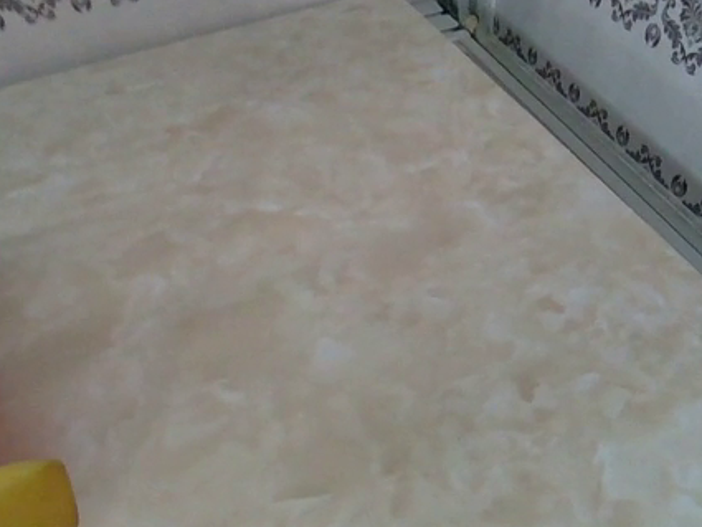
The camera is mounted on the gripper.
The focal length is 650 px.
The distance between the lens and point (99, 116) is 0.452 m.
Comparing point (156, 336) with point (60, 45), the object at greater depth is point (60, 45).
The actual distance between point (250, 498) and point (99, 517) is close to 0.059 m.
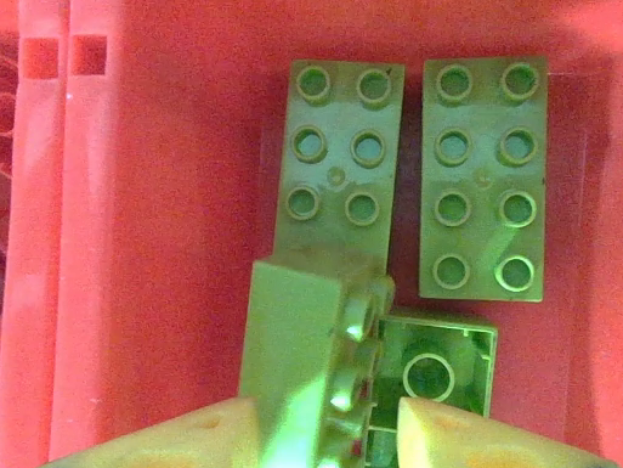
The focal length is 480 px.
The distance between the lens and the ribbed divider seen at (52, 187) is 0.082 m.
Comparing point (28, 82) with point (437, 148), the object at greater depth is point (437, 148).
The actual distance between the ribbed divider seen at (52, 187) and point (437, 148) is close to 0.087 m.
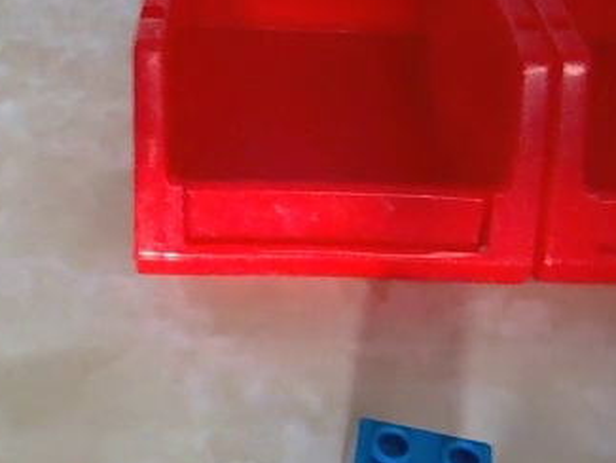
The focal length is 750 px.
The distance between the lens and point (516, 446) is 0.223 m.
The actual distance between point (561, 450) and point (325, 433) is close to 0.069 m.
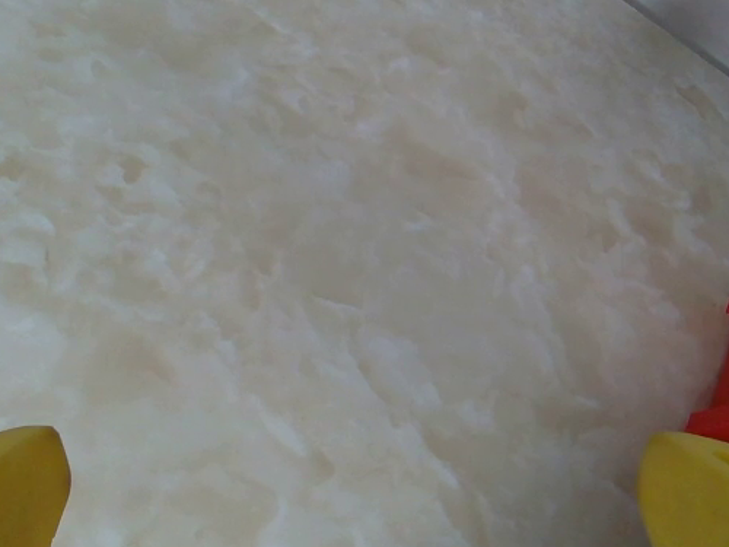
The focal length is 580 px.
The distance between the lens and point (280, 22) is 0.310 m.
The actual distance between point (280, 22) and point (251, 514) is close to 0.248 m.
